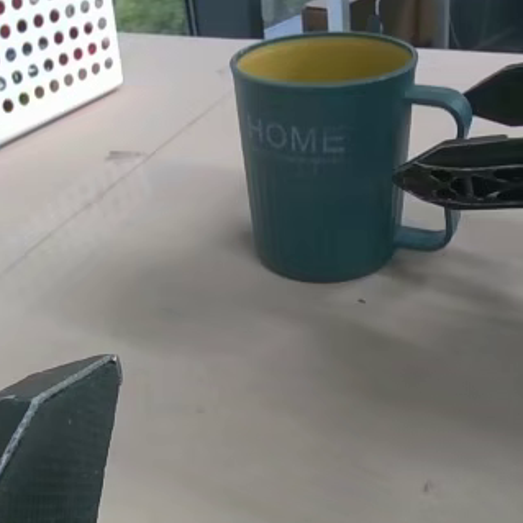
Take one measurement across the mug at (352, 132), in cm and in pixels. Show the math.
Physical size ≈ 11.0 cm
Opposite edges: (339, 34), (371, 272)
Apparent size = sqrt((371 - 339)^2 + (272 - 34)^2) = 240 px
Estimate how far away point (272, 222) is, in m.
0.289
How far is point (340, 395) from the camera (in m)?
0.238
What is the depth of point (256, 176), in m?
0.280
